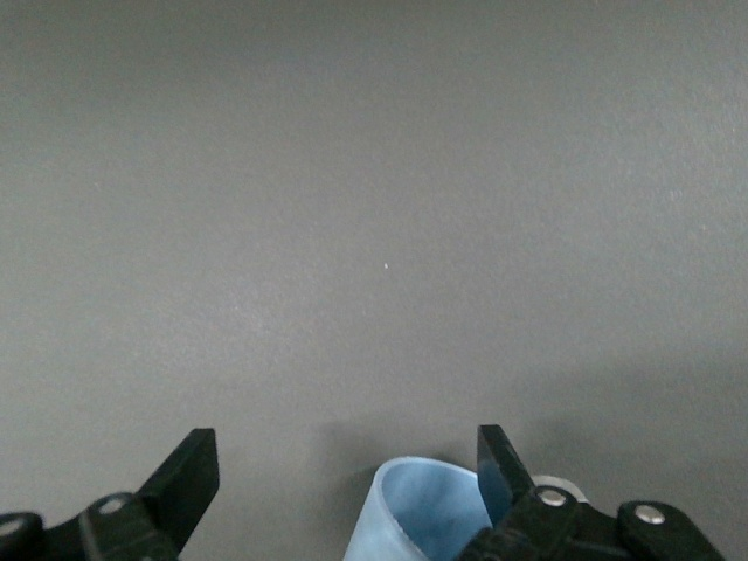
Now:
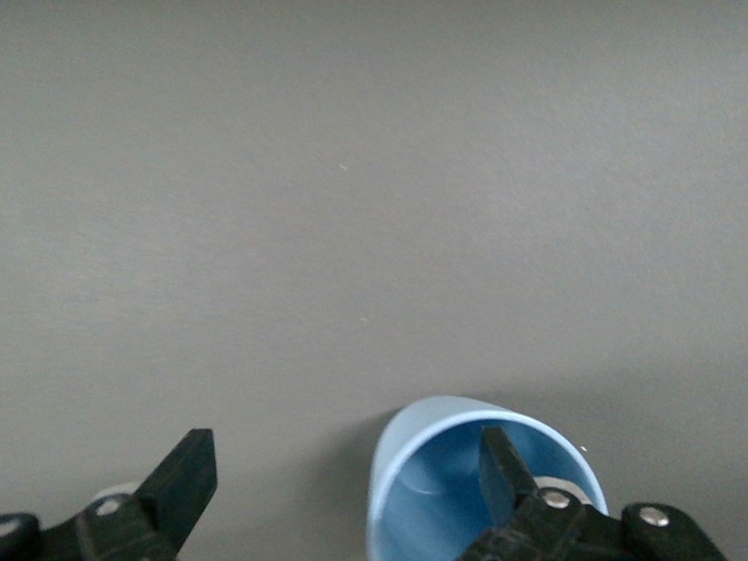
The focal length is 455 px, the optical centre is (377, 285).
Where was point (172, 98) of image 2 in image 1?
[177, 204]
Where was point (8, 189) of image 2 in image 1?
[32, 332]
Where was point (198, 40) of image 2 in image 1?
[200, 130]
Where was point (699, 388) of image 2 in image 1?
out of view
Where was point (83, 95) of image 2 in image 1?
[93, 217]
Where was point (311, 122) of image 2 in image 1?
[335, 203]
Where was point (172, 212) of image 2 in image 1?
[186, 340]
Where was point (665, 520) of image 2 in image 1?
on the gripper
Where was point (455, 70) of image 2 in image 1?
[521, 96]
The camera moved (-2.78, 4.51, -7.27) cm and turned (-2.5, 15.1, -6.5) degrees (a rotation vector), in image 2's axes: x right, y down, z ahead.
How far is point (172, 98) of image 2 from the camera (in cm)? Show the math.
In image 1: (177, 204)
Lens distortion: small
With the camera's turn undone = (177, 204) rotated by (2.5, -15.1, 6.5) degrees = (22, 133)
Shift in x = 22 - 172 = -150 px
Pixels from centre = 22 - 377 = -355 px
Depth = (focal length × move right - pixels from centre × move ahead) / shift = (455 × (-2.78) - (-355) × (-7.27)) / (-150) = (-1264.9 - 2580.85) / (-150) = -3845.75 / (-150) = 25.6 cm
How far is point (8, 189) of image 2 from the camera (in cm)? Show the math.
In image 1: (32, 332)
Lens distortion: small
With the camera's turn undone = (32, 332) rotated by (2.5, -15.1, 6.5) degrees = (-213, 264)
Shift in x = -213 - 8 = -221 px
Pixels from centre = -213 - 377 = -590 px
Depth = (focal length × move right - pixels from centre × move ahead) / shift = (455 × (-2.78) - (-590) × (-7.27)) / (-221) = (-1264.9 - 4289.3) / (-221) = -5554.2 / (-221) = 25.1 cm
